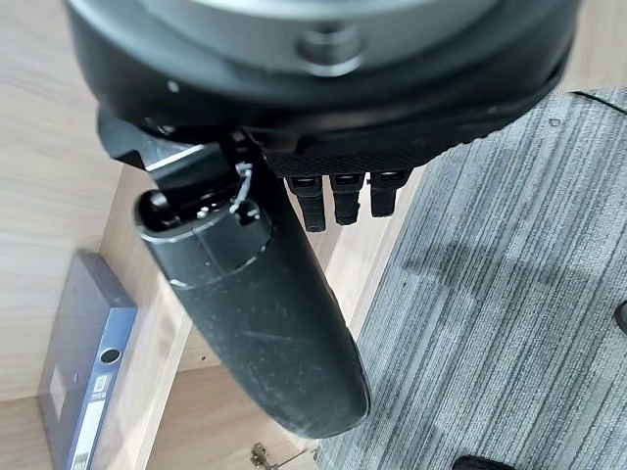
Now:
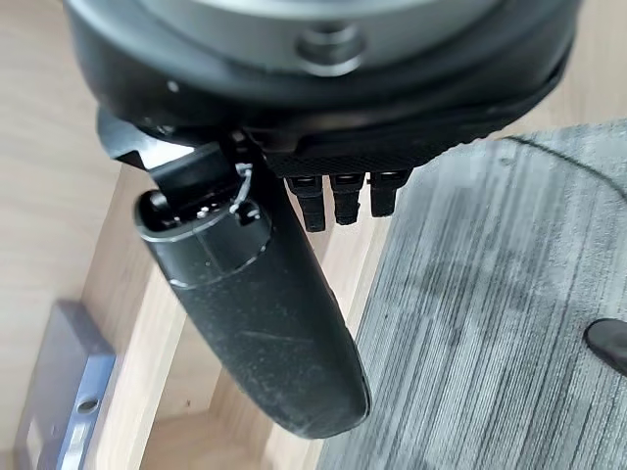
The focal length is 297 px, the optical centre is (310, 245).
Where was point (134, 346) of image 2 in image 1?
[155, 300]
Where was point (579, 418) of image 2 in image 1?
[598, 395]
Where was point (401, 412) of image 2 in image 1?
[413, 378]
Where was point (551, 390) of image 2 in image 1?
[572, 366]
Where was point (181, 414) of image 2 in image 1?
[200, 367]
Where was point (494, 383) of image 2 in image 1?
[512, 356]
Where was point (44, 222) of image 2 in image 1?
[59, 171]
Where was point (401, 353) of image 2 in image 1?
[417, 322]
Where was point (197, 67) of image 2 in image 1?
on the gripper
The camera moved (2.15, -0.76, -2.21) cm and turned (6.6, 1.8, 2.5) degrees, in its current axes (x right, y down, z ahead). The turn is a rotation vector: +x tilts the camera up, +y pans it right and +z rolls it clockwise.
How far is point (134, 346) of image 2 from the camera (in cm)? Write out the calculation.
Match in image 1: (155, 300)
Lens distortion: small
Corrected for the turn = (155, 300) rotated by (-6.6, -1.8, -2.5) degrees = (141, 345)
Parallax in x = 141 - 134 = 7 px, too small to triangulate
Estimated depth: about 39.2 cm
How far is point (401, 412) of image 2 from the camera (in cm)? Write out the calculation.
Match in image 1: (413, 378)
Lens distortion: small
Corrected for the turn = (413, 378) rotated by (-6.6, -1.8, -2.5) degrees = (415, 415)
Parallax in x = 415 - 401 = 14 px
Pixels from centre = 415 - 310 = 105 px
Depth = (focal length * move right - pixels from centre * move ahead) / parallax = (297 * 2.15 - 105 * (-2.21)) / 14 = (638.55 - (-232.05)) / 14 = 870.6 / 14 = 62.2 cm
